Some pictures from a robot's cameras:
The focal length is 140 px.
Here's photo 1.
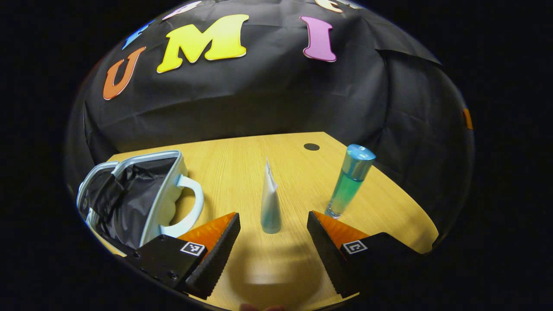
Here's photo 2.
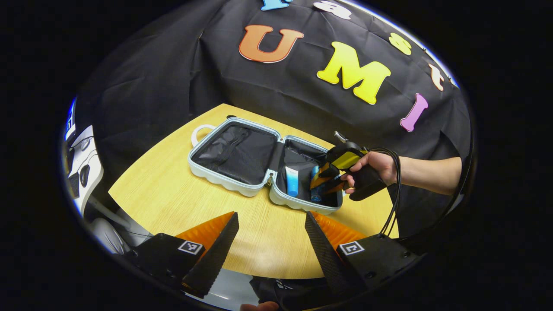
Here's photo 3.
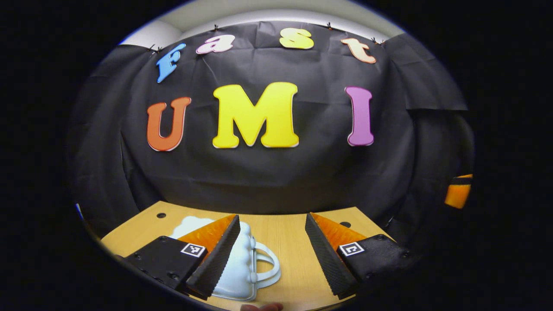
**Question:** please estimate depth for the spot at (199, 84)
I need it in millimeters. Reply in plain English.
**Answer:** I'd say 467 mm.

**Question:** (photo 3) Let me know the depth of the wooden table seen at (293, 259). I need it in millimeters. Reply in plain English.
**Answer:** About 298 mm from the camera.

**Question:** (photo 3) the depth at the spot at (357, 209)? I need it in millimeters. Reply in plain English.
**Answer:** Maybe 535 mm.

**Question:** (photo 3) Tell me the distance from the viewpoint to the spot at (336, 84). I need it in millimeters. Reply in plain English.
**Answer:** 490 mm, roughly.

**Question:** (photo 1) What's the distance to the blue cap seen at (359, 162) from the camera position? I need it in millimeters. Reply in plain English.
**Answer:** Roughly 119 mm from the viewpoint.

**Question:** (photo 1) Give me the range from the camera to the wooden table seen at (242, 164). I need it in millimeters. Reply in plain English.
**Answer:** About 340 mm from the camera.

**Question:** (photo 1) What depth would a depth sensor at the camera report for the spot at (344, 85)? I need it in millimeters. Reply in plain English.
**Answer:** Roughly 444 mm.

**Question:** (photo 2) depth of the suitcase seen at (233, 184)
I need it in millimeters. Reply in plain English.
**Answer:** Roughly 304 mm.

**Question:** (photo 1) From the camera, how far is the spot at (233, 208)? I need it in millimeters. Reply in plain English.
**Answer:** It's 216 mm away.

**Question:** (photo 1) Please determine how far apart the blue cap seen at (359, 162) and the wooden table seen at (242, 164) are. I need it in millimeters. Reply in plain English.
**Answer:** Close to 278 mm.

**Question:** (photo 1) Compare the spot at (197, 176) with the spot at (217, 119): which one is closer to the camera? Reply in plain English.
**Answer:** The spot at (197, 176) is closest.

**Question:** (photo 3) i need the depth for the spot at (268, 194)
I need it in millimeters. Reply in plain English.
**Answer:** Estimated at 543 mm.

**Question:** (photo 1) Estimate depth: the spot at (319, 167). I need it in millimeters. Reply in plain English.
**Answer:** Looks like 331 mm.

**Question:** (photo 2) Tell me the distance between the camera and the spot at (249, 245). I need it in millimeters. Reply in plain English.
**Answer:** Approximately 241 mm.

